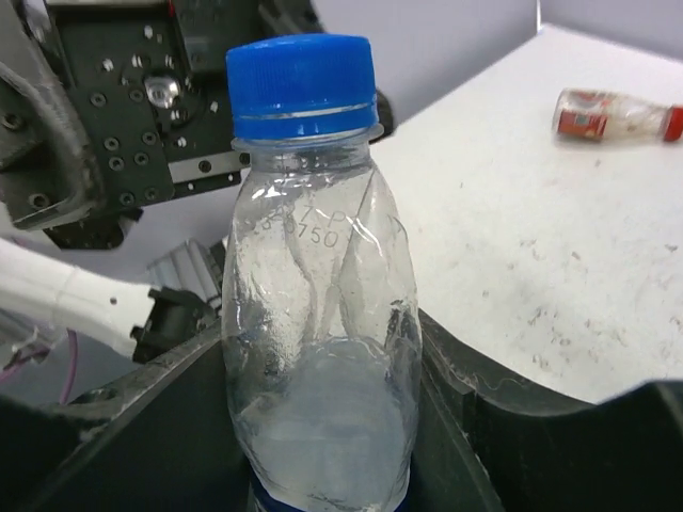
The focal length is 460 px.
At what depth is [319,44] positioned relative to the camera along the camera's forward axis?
8.0 cm

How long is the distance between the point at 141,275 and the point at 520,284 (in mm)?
589

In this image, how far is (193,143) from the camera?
0.647ft

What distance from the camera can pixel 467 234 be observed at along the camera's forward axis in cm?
59.7

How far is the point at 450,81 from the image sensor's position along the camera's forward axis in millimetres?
847

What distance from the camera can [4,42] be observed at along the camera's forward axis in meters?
0.14

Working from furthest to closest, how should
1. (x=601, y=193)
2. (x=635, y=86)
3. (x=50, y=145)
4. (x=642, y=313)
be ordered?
(x=635, y=86), (x=601, y=193), (x=642, y=313), (x=50, y=145)

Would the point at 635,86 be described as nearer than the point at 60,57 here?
No

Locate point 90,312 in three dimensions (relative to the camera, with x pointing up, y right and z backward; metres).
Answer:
(-0.055, -0.246, -0.448)

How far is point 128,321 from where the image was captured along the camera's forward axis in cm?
45.7

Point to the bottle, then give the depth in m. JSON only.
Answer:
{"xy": [321, 320], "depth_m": 0.086}

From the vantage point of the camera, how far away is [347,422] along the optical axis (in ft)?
0.29

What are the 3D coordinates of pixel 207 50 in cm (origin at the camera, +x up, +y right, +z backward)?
(8.5, -5.5, -18.9)

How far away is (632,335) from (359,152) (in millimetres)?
463

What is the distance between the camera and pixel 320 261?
86 millimetres

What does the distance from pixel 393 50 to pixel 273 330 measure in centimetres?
76.3

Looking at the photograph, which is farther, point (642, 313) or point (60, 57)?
point (642, 313)

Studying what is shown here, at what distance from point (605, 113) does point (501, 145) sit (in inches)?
5.50
